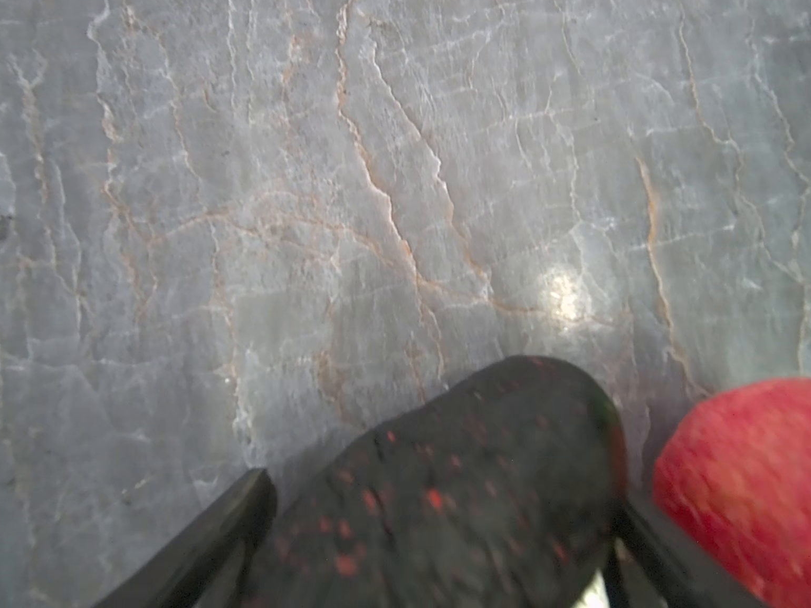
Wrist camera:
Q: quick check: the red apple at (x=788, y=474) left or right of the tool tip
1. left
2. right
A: 2
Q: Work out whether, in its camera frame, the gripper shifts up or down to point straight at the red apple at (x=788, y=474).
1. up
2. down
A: 1
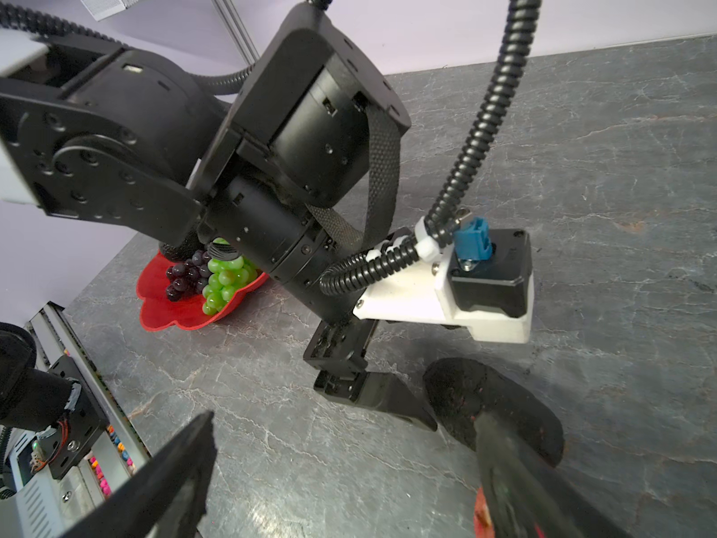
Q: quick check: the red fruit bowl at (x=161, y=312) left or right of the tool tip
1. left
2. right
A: 1
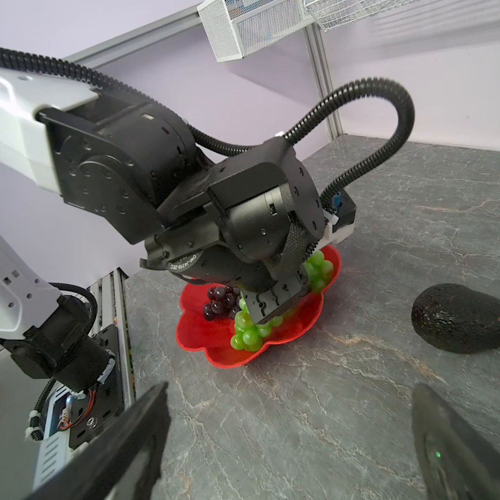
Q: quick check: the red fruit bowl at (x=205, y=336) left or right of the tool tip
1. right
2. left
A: 2
